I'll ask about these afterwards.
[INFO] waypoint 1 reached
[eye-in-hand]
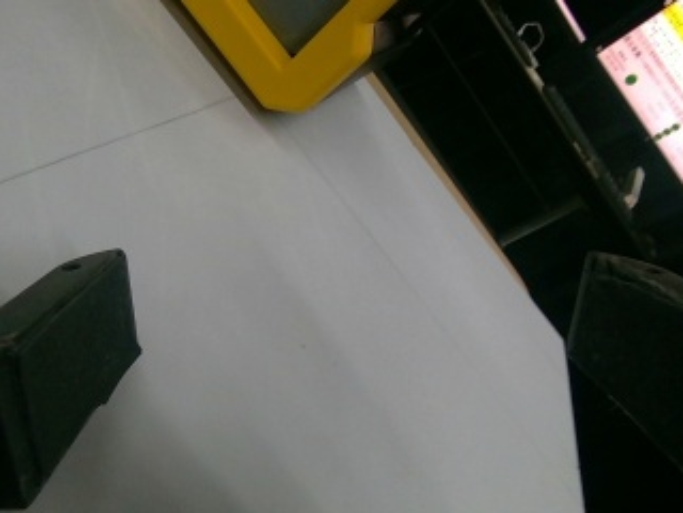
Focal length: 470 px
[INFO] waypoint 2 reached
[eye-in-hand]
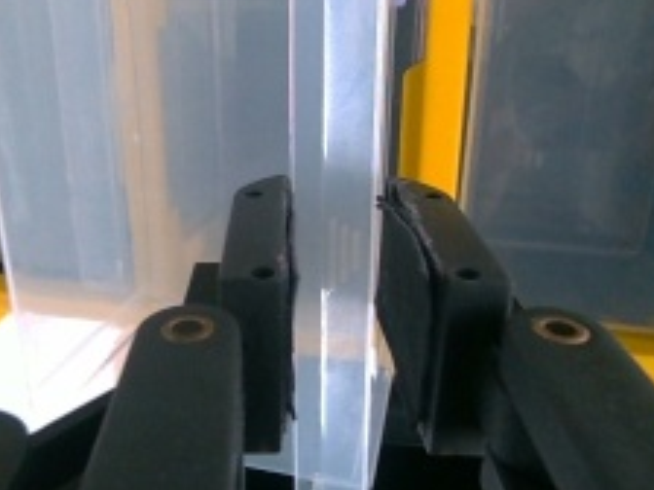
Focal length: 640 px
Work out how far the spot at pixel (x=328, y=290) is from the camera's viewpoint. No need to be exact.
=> about 0.10 m
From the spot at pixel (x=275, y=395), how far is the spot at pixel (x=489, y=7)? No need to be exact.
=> about 0.14 m
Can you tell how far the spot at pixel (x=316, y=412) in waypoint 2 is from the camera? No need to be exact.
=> about 0.11 m
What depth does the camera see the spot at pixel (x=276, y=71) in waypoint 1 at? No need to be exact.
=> about 0.18 m
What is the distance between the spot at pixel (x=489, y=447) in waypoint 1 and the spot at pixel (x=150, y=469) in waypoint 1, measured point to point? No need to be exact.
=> about 0.17 m
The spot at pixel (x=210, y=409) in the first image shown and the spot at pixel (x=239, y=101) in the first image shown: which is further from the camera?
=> the spot at pixel (x=239, y=101) in the first image shown
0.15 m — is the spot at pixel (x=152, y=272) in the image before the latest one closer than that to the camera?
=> yes
